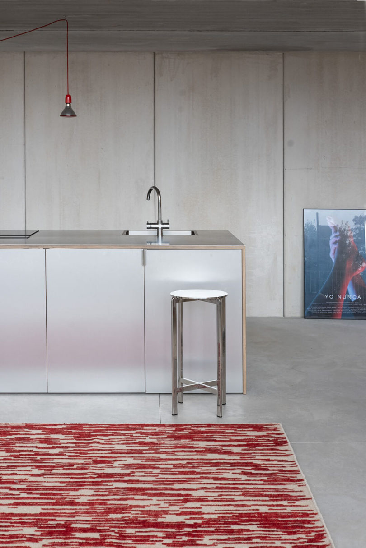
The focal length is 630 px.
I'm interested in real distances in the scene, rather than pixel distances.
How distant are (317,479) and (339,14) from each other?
462cm

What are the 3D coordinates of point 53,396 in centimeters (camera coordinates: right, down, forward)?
(-89, 84, 428)

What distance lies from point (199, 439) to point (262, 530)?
1009 millimetres

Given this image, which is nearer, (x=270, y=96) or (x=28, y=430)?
(x=28, y=430)

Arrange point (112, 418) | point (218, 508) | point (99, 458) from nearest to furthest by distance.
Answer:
point (218, 508) → point (99, 458) → point (112, 418)

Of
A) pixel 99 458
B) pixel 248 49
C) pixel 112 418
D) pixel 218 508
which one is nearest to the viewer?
pixel 218 508

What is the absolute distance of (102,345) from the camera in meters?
4.32

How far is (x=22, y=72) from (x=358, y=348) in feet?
16.0

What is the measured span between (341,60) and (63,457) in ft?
19.3

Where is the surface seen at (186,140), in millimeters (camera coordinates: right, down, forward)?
(45, -1574, 7359)

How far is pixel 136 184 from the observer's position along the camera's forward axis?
7.39m

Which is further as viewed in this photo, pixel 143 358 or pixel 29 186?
pixel 29 186

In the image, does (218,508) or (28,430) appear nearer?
(218,508)

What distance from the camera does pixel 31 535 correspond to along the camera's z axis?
2.44 meters

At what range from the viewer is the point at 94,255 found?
4.29 m

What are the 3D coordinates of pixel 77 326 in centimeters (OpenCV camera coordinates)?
(-73, 36, 432)

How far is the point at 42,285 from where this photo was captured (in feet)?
14.1

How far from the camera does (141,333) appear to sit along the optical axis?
432cm

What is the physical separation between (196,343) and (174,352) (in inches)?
15.1

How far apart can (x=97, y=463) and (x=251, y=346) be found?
9.57 feet

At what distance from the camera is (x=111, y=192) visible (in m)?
7.39

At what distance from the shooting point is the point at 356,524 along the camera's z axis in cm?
255

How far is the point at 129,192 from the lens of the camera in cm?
740
